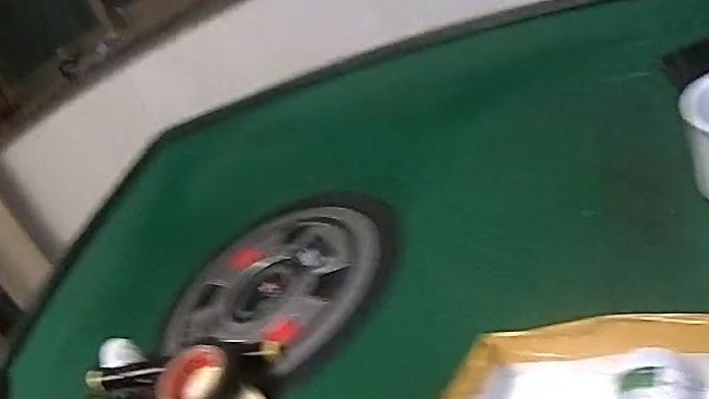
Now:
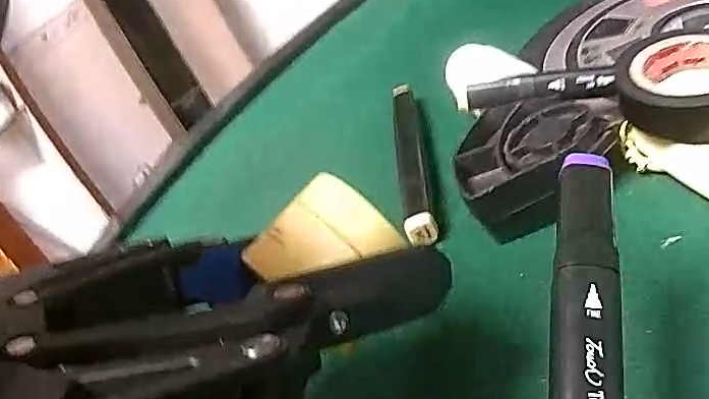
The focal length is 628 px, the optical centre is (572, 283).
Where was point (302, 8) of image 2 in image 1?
[77, 197]
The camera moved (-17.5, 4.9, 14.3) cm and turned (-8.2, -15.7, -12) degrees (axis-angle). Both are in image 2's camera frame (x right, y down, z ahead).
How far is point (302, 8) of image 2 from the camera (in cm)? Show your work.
Match in image 1: (77, 197)
Lens distortion: too large to triangulate
Depth: about 163.8 cm
